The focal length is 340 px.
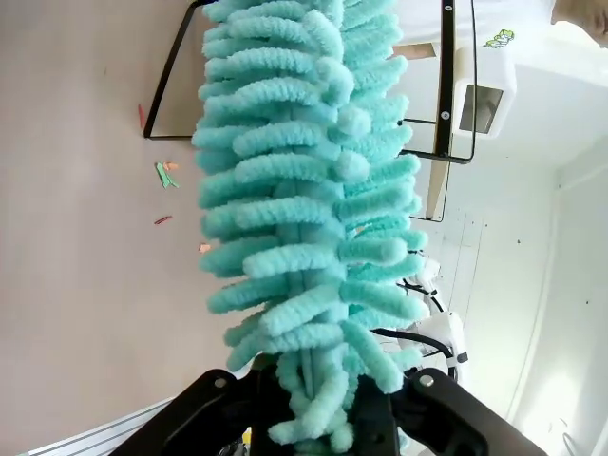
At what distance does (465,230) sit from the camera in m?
3.277

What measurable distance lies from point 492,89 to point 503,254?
132.12 inches

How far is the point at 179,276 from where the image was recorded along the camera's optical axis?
490 mm

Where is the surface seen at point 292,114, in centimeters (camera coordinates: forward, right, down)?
(9.2, -0.3, -3.3)

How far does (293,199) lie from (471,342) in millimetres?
3606

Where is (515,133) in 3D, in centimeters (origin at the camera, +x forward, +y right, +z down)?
(266.9, 194.9, -91.9)

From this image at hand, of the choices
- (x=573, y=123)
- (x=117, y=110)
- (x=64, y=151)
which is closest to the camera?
(x=64, y=151)

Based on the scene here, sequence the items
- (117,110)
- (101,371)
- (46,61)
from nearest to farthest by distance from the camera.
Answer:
(46,61), (117,110), (101,371)

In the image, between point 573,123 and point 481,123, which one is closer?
point 481,123

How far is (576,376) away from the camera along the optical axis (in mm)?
2007

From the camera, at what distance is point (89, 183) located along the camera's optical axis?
1.039ft

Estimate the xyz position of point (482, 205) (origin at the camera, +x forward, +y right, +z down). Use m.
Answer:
(3.253, 1.854, -0.286)

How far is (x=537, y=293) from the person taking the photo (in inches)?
114.19

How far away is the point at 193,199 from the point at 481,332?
3384mm

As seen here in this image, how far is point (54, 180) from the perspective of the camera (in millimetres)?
273

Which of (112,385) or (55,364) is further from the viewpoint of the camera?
(112,385)

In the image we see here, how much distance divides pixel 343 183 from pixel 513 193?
12.405 ft

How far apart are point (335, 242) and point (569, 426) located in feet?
10.385

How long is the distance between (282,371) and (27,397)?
1.166ft

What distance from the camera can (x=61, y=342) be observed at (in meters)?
0.299

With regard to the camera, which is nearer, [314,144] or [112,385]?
[314,144]

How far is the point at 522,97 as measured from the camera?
6.901ft

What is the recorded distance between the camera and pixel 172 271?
0.474 m
